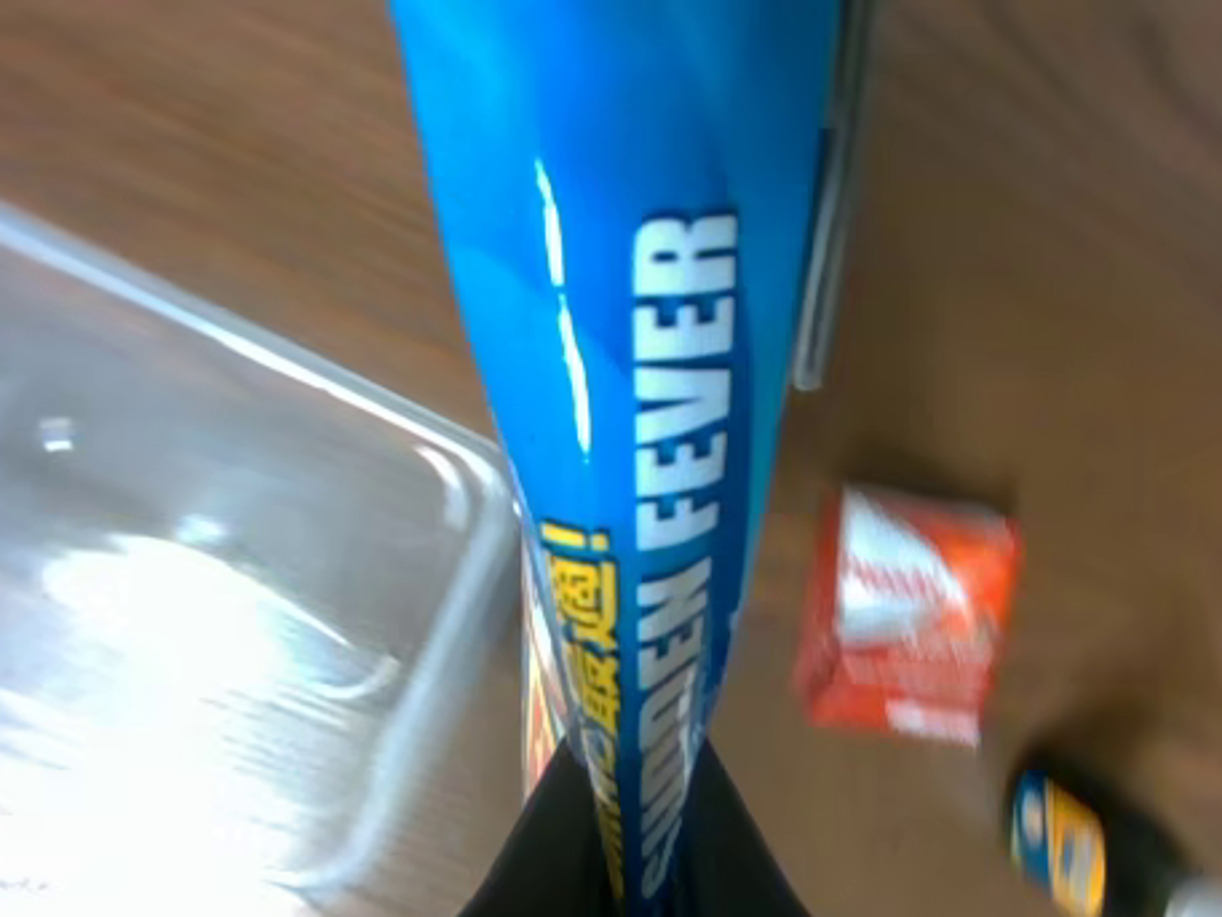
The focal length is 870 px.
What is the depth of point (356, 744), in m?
0.328
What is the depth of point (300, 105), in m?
0.309
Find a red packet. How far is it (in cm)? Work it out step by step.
Position in the image: (913, 584)
Endpoints: (885, 728), (927, 502)
Size in pixels = √((927 - 885)² + (728 - 502)²) = 230 px
Real size ≈ 8.6 cm
Depth = focal length × real size / size in pixels = 870 × 8.6 / 230 = 32.5 cm
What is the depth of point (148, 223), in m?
0.305
